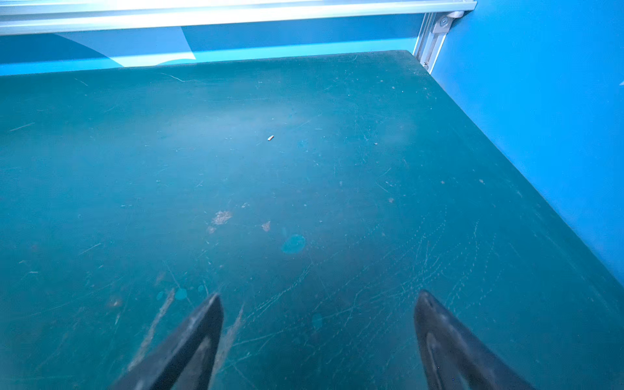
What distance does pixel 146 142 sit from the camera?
0.806ft

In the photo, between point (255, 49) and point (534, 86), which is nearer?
point (534, 86)

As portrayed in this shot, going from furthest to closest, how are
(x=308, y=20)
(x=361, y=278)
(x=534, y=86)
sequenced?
(x=308, y=20) → (x=534, y=86) → (x=361, y=278)

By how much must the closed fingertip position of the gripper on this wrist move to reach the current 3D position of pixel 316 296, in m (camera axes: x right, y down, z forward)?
(0.003, 0.027, 0.060)

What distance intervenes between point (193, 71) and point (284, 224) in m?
0.300

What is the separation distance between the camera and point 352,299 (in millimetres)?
153

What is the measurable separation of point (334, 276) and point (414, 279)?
0.059 meters

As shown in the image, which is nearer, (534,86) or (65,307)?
(65,307)

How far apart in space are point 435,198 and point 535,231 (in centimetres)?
8.1

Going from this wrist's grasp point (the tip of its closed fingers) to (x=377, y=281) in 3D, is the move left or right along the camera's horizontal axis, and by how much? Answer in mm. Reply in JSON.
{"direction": "right", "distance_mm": 48}

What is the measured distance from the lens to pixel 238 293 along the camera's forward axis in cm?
15.5

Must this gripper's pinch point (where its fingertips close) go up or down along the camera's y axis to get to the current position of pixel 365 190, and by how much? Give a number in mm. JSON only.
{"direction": "up", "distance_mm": 40}

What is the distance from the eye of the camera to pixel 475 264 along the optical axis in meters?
0.168

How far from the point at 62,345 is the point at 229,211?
122 millimetres

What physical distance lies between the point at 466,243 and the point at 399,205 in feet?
0.188

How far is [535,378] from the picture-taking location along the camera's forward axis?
129 mm

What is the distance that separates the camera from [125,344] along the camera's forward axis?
0.451ft

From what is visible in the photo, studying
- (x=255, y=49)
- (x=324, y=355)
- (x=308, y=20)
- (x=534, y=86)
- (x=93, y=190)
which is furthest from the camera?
(x=255, y=49)

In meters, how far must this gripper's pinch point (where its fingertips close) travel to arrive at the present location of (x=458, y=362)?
0.053

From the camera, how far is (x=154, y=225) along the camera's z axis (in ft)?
0.608

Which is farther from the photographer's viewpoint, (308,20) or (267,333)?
(308,20)

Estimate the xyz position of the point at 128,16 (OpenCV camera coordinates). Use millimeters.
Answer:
(-248, -202, 291)

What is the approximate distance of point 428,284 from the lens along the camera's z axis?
15.9 centimetres

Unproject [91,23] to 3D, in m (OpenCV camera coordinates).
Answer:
(-0.294, -0.190, 0.288)

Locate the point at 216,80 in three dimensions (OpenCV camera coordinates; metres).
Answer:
(-0.146, -0.138, 0.330)

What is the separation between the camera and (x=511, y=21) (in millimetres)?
275

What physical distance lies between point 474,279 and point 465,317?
2.8 cm
